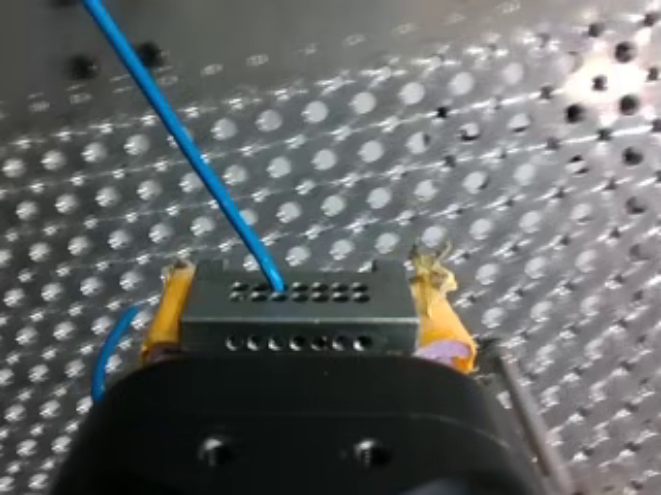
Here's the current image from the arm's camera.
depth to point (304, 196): 27.0 cm
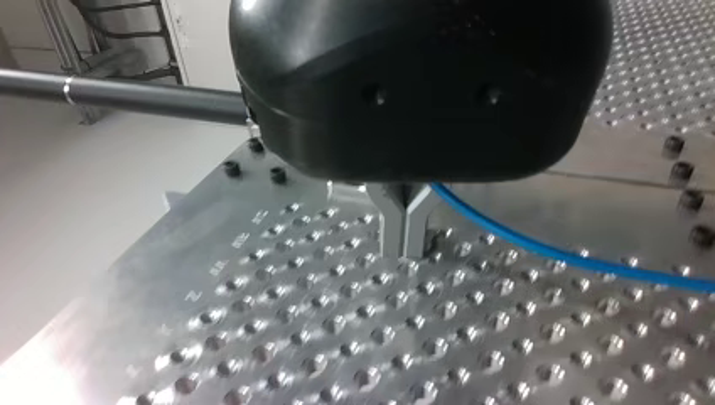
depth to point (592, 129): 32.4 cm
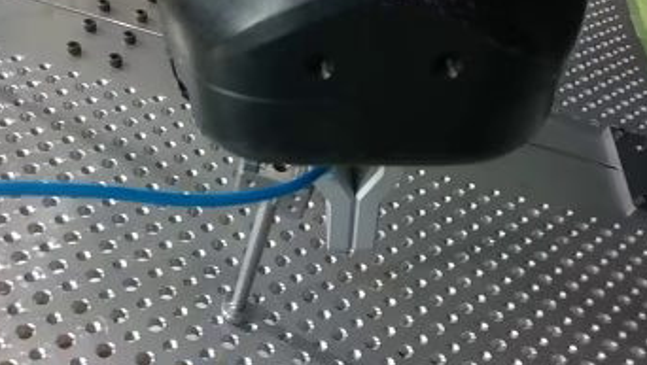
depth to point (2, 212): 32.1 cm
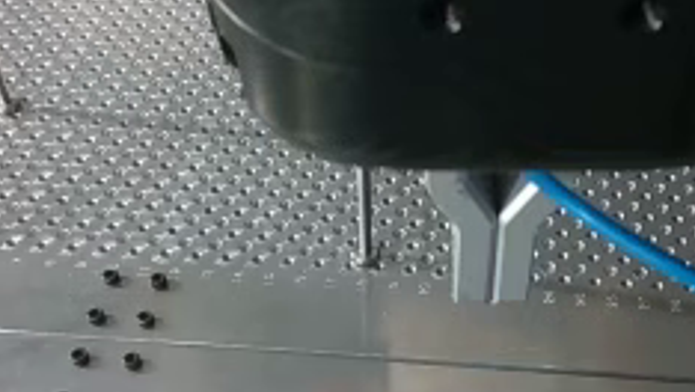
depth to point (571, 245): 59.4 cm
